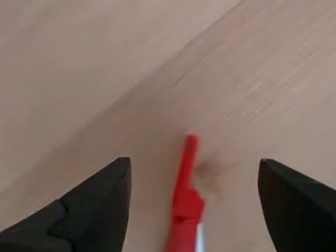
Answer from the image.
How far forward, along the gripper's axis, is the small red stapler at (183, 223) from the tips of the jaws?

Along the gripper's pointing direction, the small red stapler at (183, 223) lies ahead of the fingertips by 1.0 in.

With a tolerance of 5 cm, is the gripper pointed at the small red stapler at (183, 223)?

Yep

